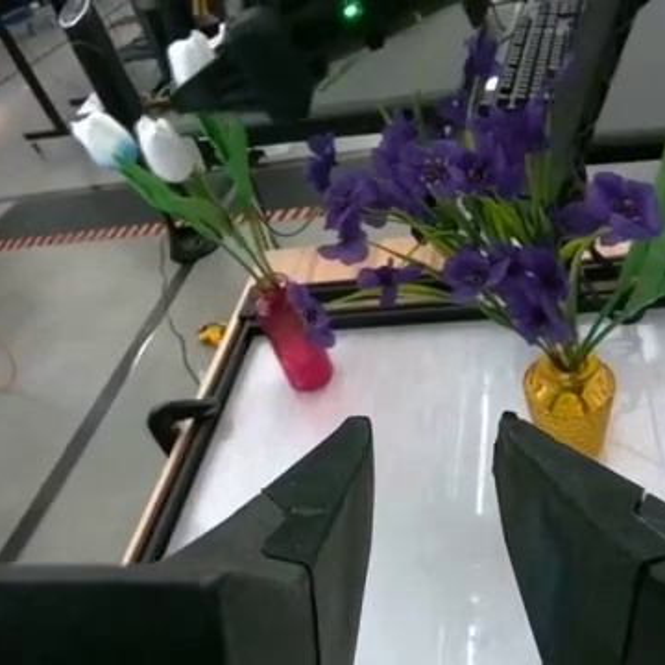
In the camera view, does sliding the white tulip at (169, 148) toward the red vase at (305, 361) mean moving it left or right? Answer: Right
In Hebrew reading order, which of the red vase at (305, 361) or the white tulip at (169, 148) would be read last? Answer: The white tulip
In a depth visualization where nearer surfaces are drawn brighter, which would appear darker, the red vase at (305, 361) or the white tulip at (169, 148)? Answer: The red vase
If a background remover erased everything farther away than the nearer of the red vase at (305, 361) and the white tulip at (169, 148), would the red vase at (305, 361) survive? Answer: No
